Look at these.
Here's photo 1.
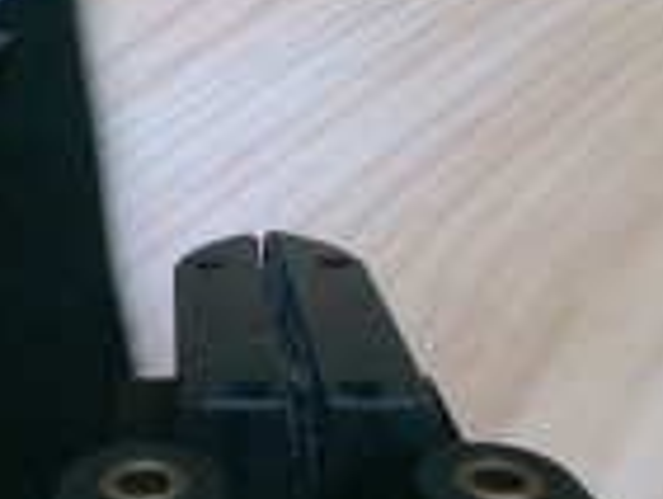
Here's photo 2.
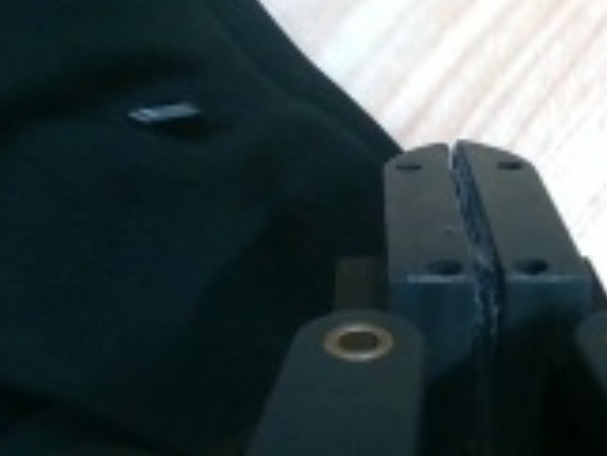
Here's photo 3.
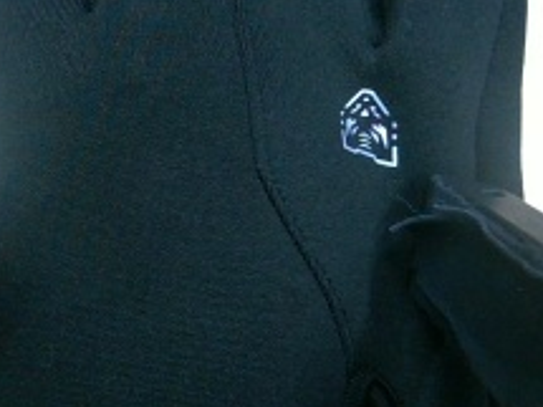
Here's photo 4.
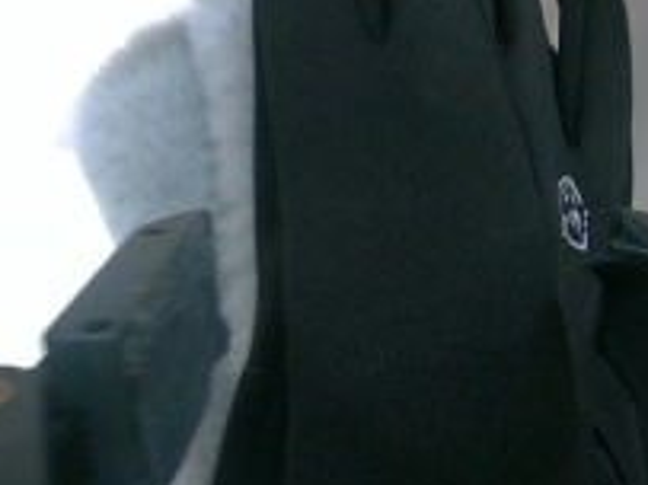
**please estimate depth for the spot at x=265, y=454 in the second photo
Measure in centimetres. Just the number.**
6

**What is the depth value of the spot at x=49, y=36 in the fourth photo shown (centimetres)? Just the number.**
22

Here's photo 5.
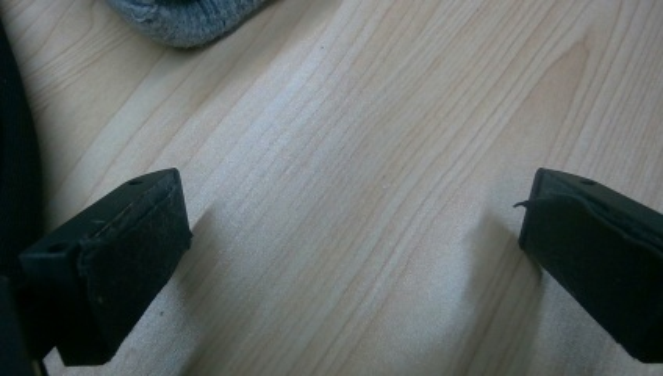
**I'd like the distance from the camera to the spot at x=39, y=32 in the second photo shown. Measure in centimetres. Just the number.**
11

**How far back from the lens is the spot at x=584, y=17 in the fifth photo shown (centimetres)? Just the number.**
13

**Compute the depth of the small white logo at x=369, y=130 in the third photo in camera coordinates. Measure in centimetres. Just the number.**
11

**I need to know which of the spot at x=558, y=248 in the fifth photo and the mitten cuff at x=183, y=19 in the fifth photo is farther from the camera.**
mitten cuff at x=183, y=19 in the fifth photo

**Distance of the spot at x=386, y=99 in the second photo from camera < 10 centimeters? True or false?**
False.

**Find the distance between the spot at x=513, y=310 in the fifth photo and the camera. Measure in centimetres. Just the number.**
9

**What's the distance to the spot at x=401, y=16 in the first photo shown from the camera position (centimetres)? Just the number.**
20

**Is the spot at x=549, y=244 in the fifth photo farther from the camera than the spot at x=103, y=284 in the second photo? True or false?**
False.

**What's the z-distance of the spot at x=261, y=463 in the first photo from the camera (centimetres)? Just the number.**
9

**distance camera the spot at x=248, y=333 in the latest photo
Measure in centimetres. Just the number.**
9

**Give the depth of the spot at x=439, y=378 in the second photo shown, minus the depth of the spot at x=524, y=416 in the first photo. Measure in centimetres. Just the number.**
-8

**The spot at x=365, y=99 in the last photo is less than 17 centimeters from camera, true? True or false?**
True.

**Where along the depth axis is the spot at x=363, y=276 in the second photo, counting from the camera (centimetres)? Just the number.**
9

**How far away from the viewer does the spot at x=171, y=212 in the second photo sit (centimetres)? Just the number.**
11

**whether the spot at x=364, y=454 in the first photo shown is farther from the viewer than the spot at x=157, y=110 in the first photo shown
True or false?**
False.

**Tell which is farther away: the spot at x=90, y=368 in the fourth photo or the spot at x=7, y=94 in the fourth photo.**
spot at x=7, y=94 in the fourth photo

